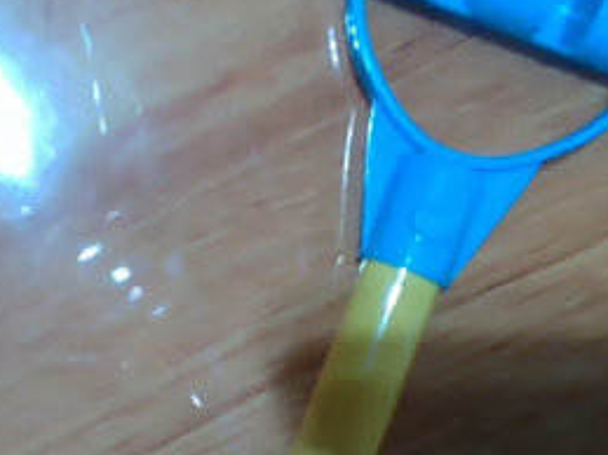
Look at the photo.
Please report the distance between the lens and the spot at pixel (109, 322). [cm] I'd say 26.3cm.
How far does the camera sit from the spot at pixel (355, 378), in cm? Roughly 25.1cm.
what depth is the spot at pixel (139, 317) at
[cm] Approximately 26.4cm.
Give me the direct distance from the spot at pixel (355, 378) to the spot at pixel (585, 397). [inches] approx 2.6in
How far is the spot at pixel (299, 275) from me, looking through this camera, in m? The camera is 0.270m from the spot at pixel (299, 275).
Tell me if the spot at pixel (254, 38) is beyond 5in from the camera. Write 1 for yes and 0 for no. 1
